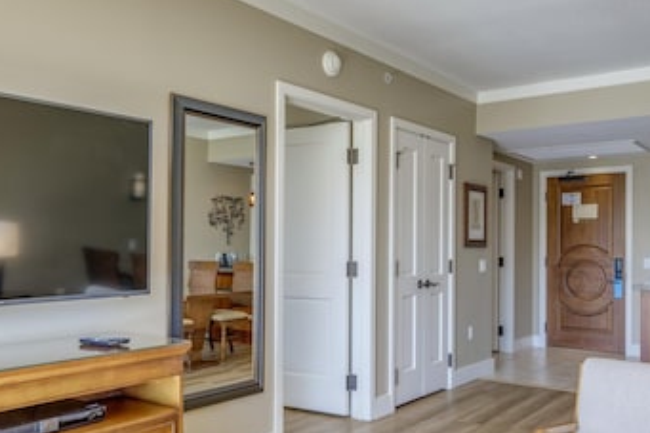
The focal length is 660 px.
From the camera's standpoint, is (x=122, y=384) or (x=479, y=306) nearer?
(x=122, y=384)

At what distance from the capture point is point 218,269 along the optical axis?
11.6 ft

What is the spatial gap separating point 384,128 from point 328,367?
5.84 ft

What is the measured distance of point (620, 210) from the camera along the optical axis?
779 centimetres

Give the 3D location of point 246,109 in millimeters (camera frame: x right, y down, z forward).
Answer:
(-431, -583, 3675)

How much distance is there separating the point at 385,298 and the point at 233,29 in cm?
222

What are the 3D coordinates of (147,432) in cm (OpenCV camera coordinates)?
(-66, 81, 244)

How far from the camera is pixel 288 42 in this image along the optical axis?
3.99m

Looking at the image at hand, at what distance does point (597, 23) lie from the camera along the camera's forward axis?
4286mm

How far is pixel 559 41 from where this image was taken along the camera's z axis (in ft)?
15.2

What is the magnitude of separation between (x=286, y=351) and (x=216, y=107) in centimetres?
218

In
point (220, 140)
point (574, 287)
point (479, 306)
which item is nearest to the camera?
point (220, 140)

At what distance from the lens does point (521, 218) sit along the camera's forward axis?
26.8 ft

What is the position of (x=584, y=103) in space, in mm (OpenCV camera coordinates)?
(2165, -933, 5587)

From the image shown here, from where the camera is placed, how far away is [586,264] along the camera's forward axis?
26.4ft

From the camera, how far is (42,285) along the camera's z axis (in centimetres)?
250

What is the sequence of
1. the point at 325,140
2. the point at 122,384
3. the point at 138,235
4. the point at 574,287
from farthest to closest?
1. the point at 574,287
2. the point at 325,140
3. the point at 138,235
4. the point at 122,384

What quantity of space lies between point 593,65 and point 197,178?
3452mm

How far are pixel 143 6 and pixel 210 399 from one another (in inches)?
77.3

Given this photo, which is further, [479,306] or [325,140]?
[479,306]

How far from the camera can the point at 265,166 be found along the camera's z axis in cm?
376

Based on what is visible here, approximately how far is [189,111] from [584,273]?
6201mm

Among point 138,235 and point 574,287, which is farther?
point 574,287
